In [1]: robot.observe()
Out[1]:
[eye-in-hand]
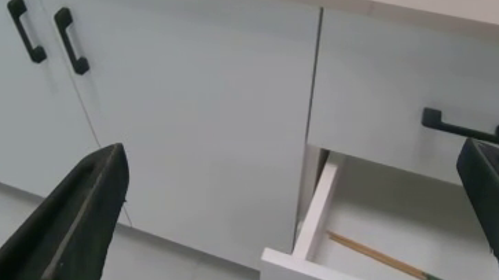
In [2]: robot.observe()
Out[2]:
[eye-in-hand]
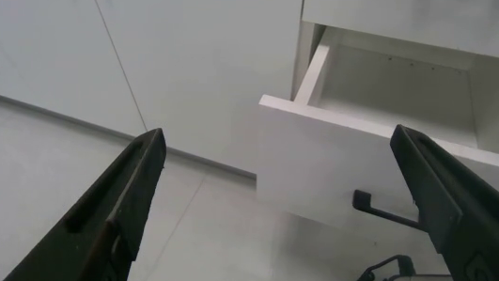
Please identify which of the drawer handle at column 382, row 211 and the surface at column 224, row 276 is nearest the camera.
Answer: the drawer handle at column 382, row 211
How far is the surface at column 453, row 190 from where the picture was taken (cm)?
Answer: 9.3 centimetres
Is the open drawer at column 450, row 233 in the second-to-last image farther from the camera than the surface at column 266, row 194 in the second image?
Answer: yes
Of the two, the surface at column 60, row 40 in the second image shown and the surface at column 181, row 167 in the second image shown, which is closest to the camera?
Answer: the surface at column 60, row 40 in the second image shown
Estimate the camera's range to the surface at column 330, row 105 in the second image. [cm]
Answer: 58.6 centimetres
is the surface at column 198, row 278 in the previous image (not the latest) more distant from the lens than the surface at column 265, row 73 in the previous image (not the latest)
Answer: yes
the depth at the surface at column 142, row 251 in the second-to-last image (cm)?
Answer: 105.6 centimetres
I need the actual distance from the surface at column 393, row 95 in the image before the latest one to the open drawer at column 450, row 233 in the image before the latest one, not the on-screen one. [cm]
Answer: 33.1 centimetres
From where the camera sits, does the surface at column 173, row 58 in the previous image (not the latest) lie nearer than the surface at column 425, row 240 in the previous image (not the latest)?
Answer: yes
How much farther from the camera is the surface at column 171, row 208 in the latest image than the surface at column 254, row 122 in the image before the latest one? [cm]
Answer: 18.3 centimetres
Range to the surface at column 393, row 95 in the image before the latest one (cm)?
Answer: 51.9 centimetres
